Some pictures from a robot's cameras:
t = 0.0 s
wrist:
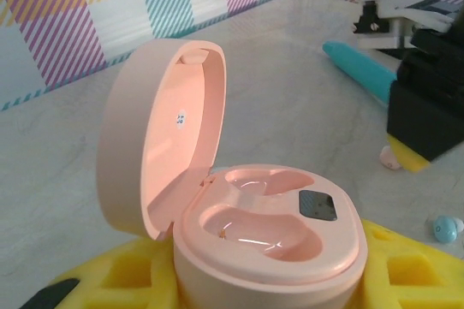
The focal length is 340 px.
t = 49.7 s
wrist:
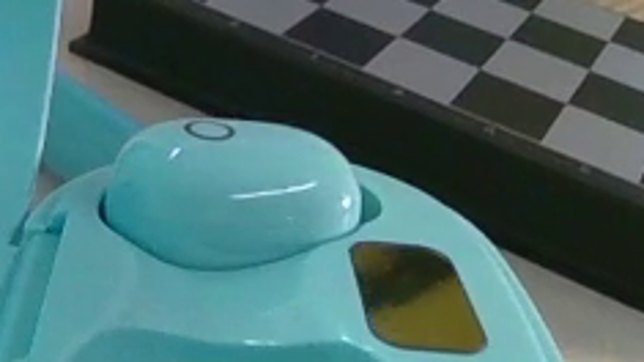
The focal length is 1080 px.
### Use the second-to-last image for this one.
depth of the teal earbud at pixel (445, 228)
25.6 cm

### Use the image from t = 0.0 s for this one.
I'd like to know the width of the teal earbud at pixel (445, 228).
2.6 cm

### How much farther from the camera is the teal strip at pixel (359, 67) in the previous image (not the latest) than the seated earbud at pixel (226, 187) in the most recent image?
34.6 cm

